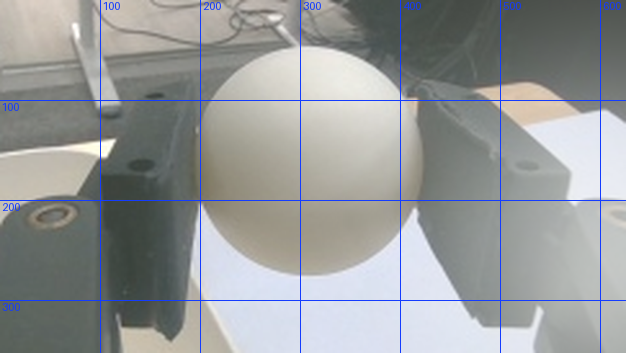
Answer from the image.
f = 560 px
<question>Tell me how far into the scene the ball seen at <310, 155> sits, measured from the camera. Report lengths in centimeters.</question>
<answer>10.2 cm</answer>
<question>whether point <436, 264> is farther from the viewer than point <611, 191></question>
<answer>no</answer>
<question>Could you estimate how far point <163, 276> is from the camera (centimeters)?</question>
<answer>8.5 cm</answer>
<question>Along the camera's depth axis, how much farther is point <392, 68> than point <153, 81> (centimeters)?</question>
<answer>35.6 cm</answer>
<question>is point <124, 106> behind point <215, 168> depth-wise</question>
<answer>yes</answer>
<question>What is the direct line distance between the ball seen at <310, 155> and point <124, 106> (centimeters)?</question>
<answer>166.9 cm</answer>
